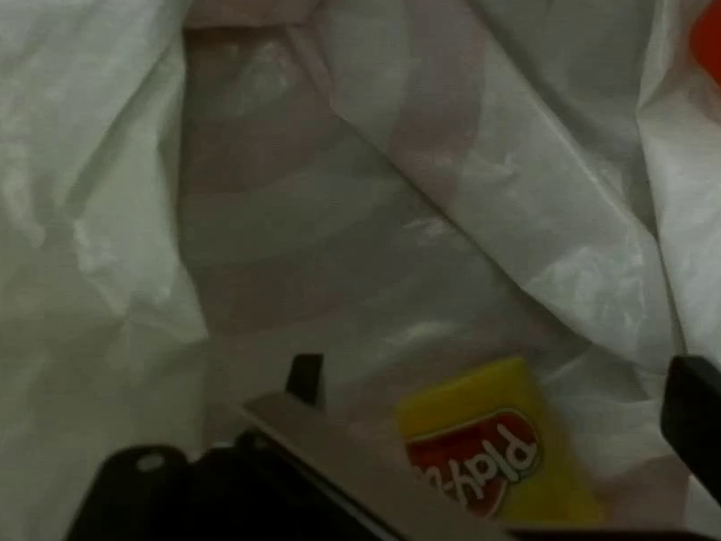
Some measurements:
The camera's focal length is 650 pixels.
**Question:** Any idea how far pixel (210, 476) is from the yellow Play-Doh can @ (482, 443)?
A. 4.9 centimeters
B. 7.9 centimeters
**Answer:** B

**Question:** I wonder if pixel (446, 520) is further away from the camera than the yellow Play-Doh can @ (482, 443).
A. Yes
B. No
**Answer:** B

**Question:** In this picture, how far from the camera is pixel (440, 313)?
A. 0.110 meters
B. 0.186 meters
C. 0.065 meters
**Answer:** B

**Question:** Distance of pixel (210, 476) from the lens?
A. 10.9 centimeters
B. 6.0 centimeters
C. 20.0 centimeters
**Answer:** A

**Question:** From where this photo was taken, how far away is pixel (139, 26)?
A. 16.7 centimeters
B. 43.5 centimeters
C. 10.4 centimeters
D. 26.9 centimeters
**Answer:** A

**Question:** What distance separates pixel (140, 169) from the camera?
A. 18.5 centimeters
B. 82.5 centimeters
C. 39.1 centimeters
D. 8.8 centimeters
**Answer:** A

